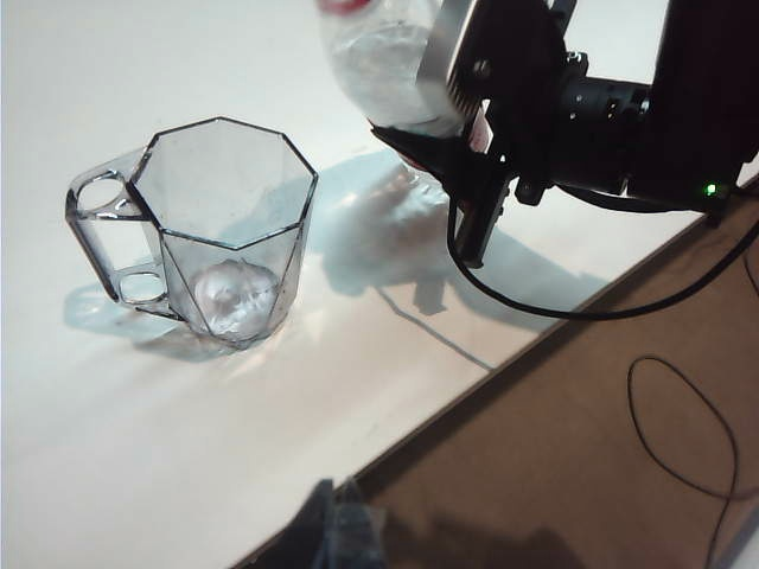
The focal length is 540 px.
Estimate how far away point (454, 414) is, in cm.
32.7
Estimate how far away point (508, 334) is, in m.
0.350
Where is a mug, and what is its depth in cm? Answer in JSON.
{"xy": [217, 192], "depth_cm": 28.1}
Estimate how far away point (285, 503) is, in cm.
26.6
